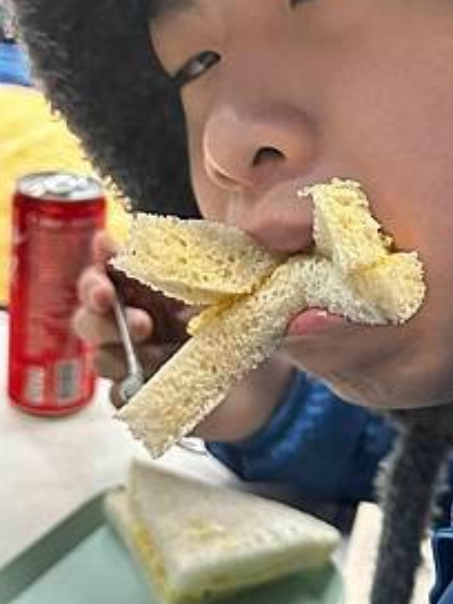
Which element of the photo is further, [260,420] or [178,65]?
[260,420]

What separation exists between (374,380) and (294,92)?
150 mm

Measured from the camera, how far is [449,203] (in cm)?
53

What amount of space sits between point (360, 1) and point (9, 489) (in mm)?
520

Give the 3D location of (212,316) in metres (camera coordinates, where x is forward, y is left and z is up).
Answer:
(0.61, 0.01, -0.01)

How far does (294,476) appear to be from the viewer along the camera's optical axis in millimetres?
945

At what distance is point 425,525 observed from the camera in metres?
0.80

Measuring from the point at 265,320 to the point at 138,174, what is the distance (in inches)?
11.2

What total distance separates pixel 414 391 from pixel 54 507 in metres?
0.38

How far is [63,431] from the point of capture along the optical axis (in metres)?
1.00

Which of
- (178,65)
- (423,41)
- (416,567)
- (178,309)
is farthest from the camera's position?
(178,309)

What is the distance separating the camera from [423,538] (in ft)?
2.61

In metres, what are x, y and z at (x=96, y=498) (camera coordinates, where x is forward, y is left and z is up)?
(0.89, 0.09, -0.14)

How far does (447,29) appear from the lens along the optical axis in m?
0.52

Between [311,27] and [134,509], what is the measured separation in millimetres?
423

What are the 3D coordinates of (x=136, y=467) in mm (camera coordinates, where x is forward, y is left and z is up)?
(886, 64, -118)

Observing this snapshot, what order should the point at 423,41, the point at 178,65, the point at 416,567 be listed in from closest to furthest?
1. the point at 423,41
2. the point at 178,65
3. the point at 416,567

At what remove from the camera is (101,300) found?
0.92 m

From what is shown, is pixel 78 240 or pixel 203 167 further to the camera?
pixel 78 240

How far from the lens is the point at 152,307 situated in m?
0.92

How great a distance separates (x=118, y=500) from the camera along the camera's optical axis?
2.87 feet

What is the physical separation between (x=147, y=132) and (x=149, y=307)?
6.0 inches
